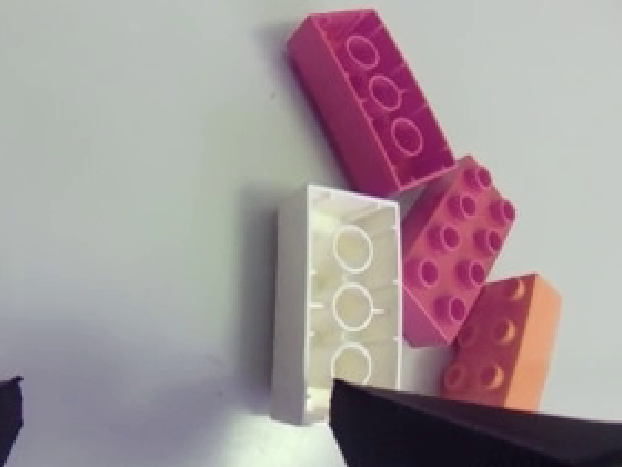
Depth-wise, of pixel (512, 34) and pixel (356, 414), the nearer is pixel (356, 414).
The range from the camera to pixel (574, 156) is 0.256 meters.
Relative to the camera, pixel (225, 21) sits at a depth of 0.164 meters.
